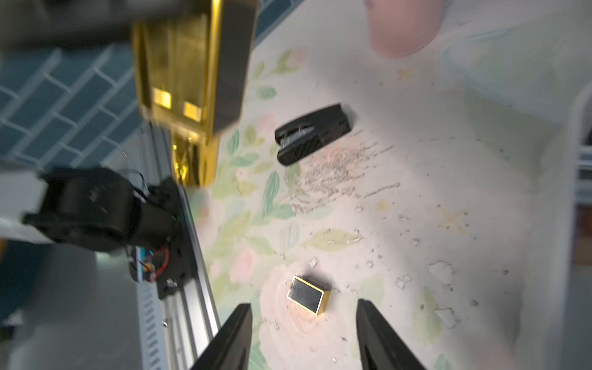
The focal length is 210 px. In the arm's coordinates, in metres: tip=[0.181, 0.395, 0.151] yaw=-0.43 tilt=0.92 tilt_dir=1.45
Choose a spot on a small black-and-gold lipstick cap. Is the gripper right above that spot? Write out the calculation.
Small black-and-gold lipstick cap: at (308, 298)
Spot straight below the gripper: (350, 297)
Gap right in the picture ≈ -0.039 m
Gap up in the picture ≈ 0.000 m
Picture right, in the arm's axes = (cos(yaw), sin(yaw)) = (cos(-0.43), sin(-0.43)) = (0.909, -0.417)
Picture up, in the arm's axes = (-sin(yaw), cos(yaw)) = (0.417, 0.909)
Move = gap right × picture right + gap up × picture up = -0.039 × (0.909, -0.417) + 0.000 × (0.417, 0.909) = (-0.035, 0.016) m
New position = tip + move = (0.181, 0.395) + (-0.035, 0.016) = (0.146, 0.411) m
Distance to move = √((-0.035)² + 0.016²) = 0.038 m
Lined up (within 0.02 m)? 0.038 ≥ 0.02, so no
